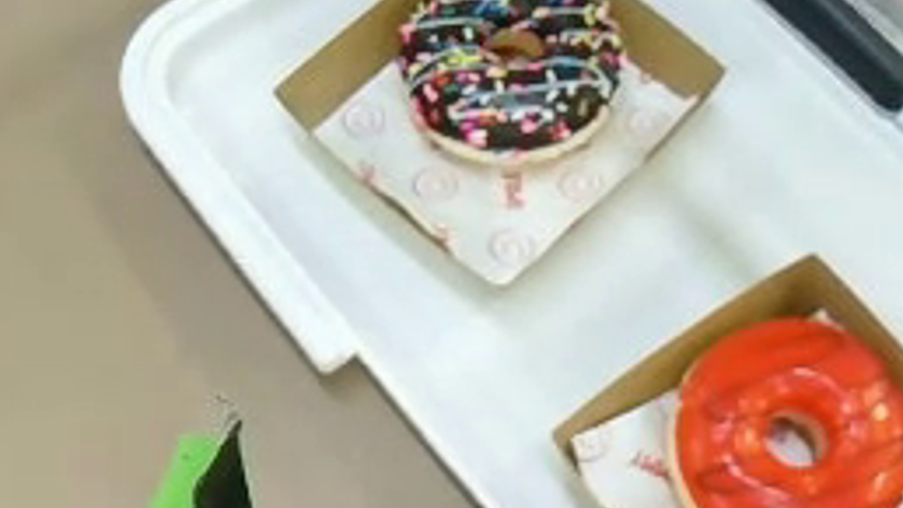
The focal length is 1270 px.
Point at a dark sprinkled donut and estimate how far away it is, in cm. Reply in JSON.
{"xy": [512, 50], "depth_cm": 52.0}
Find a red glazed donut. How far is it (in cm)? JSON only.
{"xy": [799, 380], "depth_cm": 45.0}
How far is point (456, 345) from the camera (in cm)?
48.5
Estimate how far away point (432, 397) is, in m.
0.47
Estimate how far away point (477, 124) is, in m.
0.51
